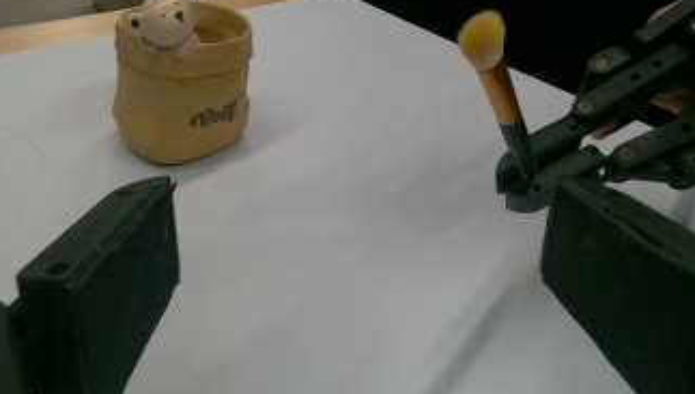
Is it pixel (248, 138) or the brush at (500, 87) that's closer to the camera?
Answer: the brush at (500, 87)
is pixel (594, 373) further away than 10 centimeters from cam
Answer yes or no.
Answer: yes
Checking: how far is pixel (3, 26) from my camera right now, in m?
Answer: 1.562 meters
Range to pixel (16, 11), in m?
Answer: 1.667 meters
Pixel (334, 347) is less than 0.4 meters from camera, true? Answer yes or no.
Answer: yes
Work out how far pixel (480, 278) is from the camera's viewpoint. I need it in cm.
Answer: 26.3 centimeters
